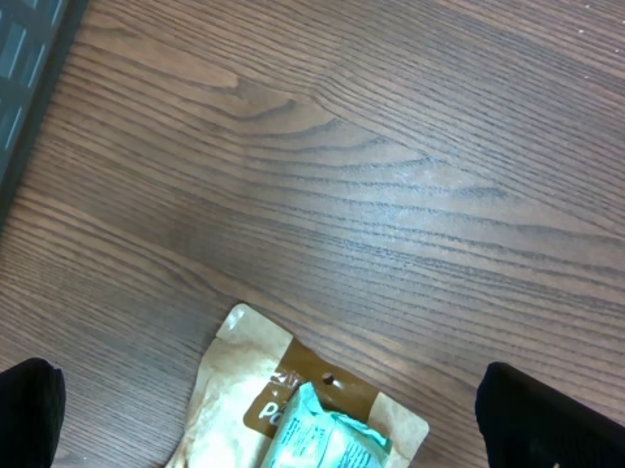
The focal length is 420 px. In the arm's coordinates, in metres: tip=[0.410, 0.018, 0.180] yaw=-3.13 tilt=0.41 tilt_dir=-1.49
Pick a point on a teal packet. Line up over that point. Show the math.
Teal packet: pixel (323, 440)
Going straight down, the gripper lands at: (267, 273)
Error right in the image ≈ 0.034 m
Error up in the image ≈ -0.094 m
Image right, in the arm's axes = (cos(yaw), sin(yaw)) = (cos(-3.13), sin(-3.13)) = (-1.000, -0.012)
Image up, in the arm's axes = (-sin(yaw), cos(yaw)) = (0.012, -1.000)
Move = error right × image right + error up × image up = 0.034 × (-1.000, -0.012) + (-0.094) × (0.012, -1.000) = (-0.035, 0.094) m
Goal = tip + move = (0.410, 0.018) + (-0.035, 0.094) = (0.375, 0.112) m
Length of the move = √((-0.035)² + 0.094²) = 0.100 m
Lined up before moving (within 0.02 m)? 0.100 ≥ 0.02, so no
